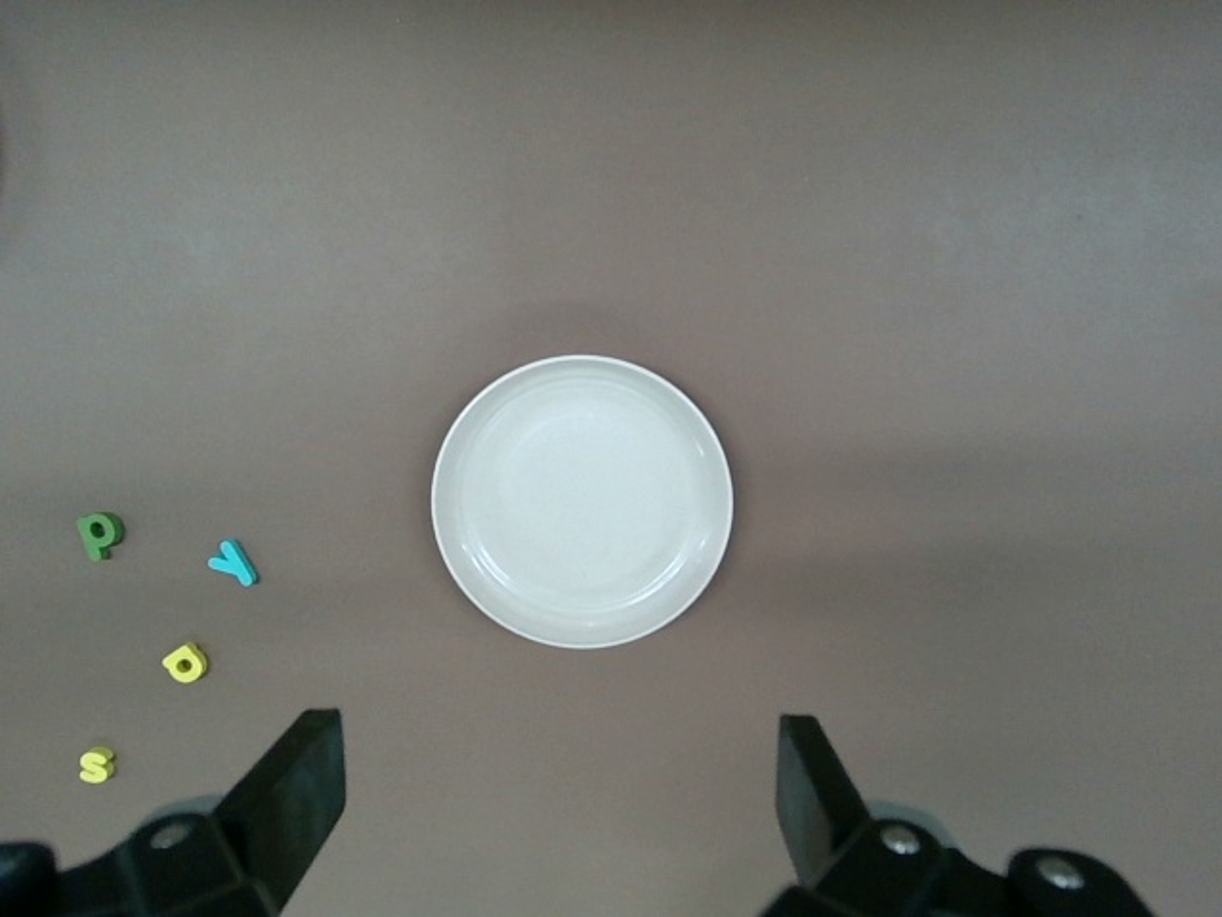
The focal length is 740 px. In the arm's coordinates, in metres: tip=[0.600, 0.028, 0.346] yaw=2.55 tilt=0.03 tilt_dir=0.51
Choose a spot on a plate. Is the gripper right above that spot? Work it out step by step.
Plate: pixel (583, 495)
Where the gripper would land: (602, 475)
Gap right in the image ≈ -0.014 m
Gap up in the image ≈ -0.013 m
Image right, in the arm's axes = (cos(yaw), sin(yaw)) = (cos(2.55), sin(2.55)) = (-0.830, 0.558)
Image up, in the arm's axes = (-sin(yaw), cos(yaw)) = (-0.558, -0.830)
Move = gap right × image right + gap up × image up = -0.014 × (-0.830, 0.558) + (-0.013) × (-0.558, -0.830) = (0.019, 0.003) m
Goal = tip + move = (0.600, 0.028) + (0.019, 0.003) = (0.619, 0.031) m
Distance to move = √(0.019² + 0.003²) = 0.019 m
Lined up (within 0.02 m)? 0.019 < 0.02, so yes
